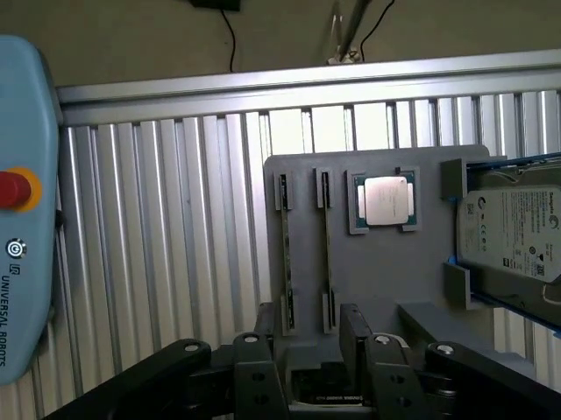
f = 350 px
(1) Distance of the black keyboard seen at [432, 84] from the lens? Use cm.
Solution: I can't tell, because I don't see any black keyboard.
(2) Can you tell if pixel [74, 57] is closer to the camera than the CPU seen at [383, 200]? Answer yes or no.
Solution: No
